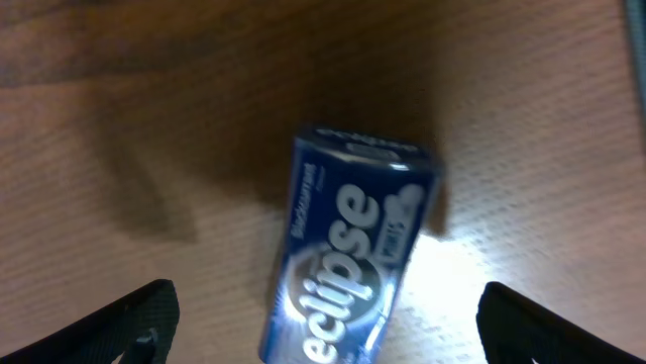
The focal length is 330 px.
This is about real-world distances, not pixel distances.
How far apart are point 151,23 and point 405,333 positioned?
0.133 metres

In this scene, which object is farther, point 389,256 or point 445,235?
point 445,235

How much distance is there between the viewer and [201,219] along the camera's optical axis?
0.361 feet

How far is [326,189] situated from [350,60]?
3.8 cm

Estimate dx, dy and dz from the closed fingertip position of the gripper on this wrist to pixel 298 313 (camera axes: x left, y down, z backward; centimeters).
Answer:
(0.7, 0.4, 0.1)

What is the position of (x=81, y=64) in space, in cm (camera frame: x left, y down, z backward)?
(7.0, -3.4, -9.3)

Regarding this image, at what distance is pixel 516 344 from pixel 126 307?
92 millimetres

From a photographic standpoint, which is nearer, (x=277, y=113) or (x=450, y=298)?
(x=277, y=113)

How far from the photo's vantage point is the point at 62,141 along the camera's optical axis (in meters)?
0.101

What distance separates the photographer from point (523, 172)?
4.00 inches

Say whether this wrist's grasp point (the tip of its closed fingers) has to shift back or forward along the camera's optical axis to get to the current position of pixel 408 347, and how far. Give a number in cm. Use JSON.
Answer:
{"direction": "forward", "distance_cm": 3.3}

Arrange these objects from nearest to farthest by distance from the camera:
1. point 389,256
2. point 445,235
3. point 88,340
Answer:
1. point 88,340
2. point 389,256
3. point 445,235

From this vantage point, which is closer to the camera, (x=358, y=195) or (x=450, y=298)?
(x=358, y=195)

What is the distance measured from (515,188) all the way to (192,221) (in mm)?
106

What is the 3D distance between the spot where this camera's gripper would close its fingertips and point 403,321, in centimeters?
4.5

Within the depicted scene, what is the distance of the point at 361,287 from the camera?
90 mm

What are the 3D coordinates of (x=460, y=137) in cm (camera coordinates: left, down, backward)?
(-4.1, -1.4, -9.8)

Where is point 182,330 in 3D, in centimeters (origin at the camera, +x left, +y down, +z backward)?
(5.6, 5.8, -12.7)

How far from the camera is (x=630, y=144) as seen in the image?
0.320 ft

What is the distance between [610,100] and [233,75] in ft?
0.356

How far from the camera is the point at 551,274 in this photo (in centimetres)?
11.5

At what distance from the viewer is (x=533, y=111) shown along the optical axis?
9.5 centimetres

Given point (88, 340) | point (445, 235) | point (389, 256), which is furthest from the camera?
point (445, 235)

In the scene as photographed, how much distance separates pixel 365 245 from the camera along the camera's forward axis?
0.279 ft

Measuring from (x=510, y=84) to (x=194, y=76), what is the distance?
3.55 inches

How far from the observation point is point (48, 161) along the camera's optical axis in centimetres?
10.4

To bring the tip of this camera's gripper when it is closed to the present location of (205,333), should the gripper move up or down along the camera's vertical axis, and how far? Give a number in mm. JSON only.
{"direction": "down", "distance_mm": 25}
